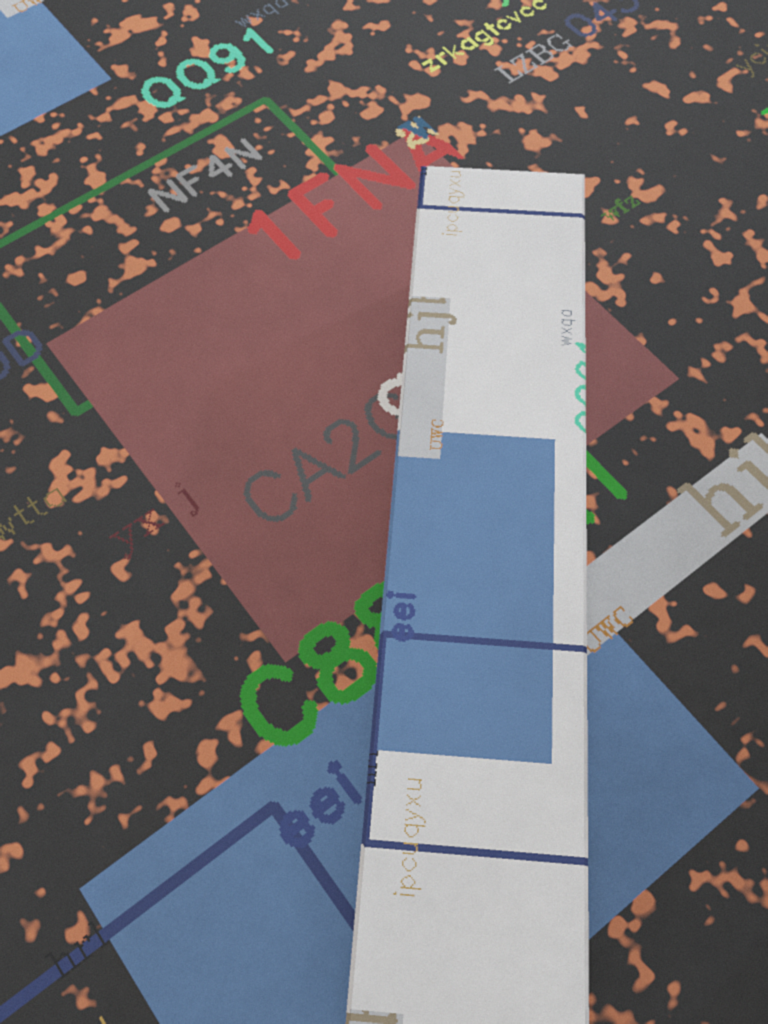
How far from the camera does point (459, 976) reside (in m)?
0.176

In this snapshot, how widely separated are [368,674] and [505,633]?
2.18 inches

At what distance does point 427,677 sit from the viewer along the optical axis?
19.9 cm

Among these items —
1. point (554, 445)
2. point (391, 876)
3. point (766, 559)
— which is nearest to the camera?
point (391, 876)

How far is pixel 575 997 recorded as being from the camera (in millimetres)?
175

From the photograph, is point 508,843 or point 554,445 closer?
point 508,843

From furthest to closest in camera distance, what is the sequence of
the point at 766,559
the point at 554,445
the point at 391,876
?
the point at 766,559, the point at 554,445, the point at 391,876

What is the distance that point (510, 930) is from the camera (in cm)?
17.9

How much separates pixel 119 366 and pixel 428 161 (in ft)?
0.387

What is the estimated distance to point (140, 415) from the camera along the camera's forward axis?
0.923 feet

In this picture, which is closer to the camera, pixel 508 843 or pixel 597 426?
pixel 508 843

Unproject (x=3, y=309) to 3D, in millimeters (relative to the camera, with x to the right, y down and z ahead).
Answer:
(-112, -60, 298)

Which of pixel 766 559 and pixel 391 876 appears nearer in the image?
pixel 391 876

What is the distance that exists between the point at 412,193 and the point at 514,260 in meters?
0.084

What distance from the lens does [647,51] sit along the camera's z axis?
0.341m

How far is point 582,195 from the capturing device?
0.830 feet

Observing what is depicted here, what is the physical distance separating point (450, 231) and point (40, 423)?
0.124 m

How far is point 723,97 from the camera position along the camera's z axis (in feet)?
1.088

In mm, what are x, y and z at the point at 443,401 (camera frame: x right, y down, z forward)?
(13, -25, 227)

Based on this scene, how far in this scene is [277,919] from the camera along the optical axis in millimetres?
224

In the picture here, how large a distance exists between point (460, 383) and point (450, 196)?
5.5cm

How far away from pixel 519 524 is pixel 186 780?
9.9cm

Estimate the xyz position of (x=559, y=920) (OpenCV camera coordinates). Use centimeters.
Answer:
(3.1, 7.3, 18.0)
